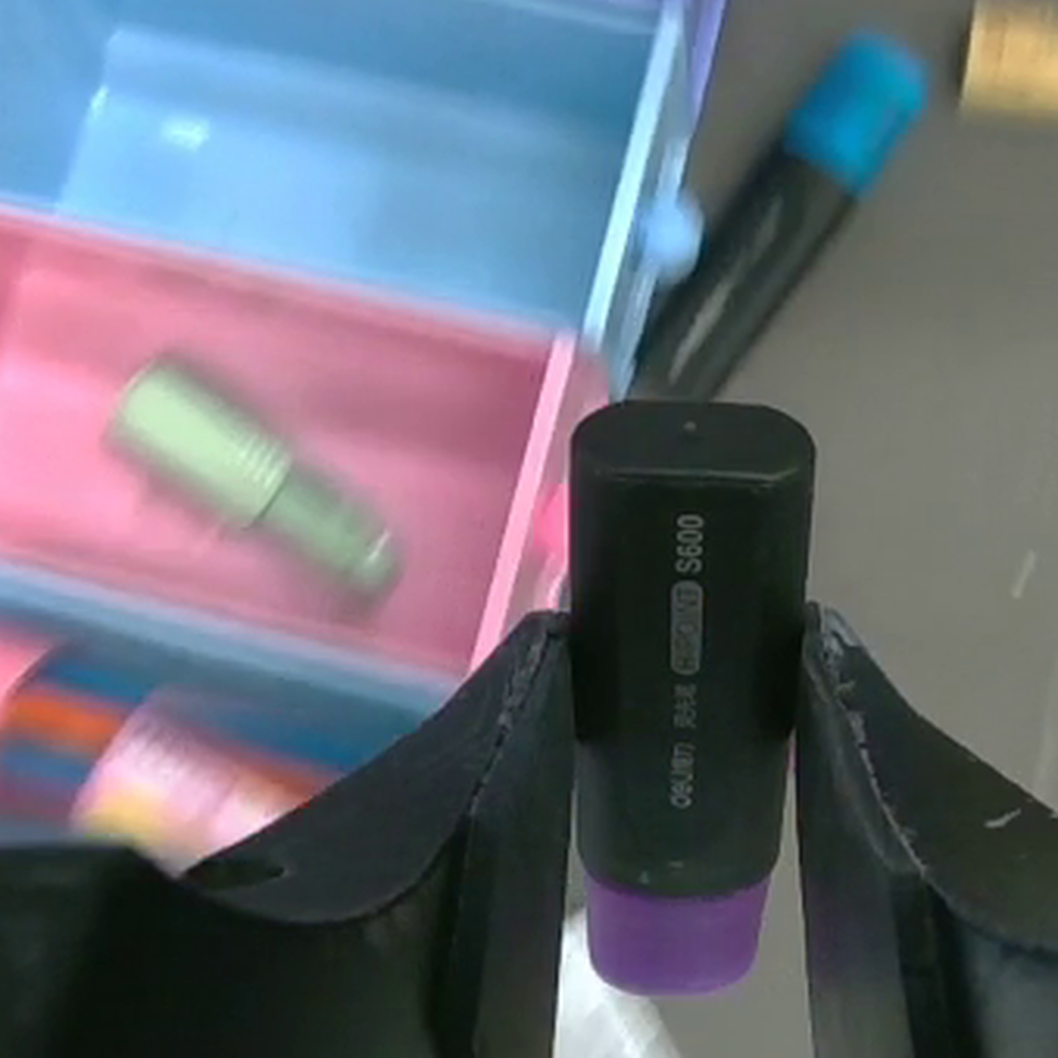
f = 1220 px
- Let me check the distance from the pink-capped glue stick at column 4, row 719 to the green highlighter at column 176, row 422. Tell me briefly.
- approx 82 mm
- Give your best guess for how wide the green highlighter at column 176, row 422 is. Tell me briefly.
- About 24 mm across.
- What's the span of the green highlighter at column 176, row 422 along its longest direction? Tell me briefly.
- Roughly 84 mm.
